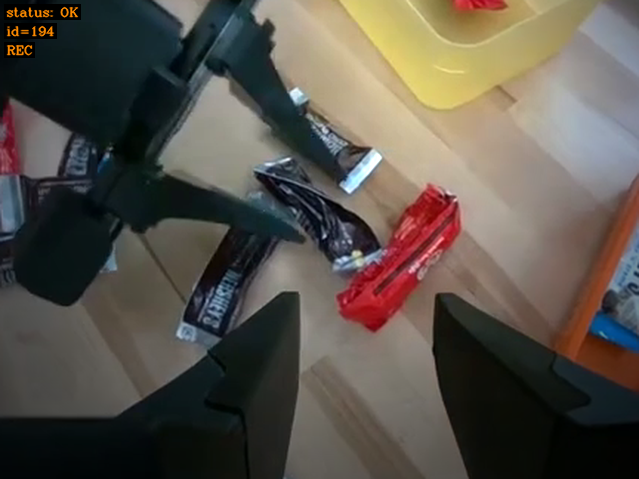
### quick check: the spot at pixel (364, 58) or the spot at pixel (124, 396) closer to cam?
spot at pixel (124, 396)

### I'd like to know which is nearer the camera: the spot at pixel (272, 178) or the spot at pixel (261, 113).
spot at pixel (261, 113)

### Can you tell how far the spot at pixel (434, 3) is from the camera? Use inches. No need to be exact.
13

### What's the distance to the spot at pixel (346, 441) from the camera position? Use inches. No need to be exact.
9

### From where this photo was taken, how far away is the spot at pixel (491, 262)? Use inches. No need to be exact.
10

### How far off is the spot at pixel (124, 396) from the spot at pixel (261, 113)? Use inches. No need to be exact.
6

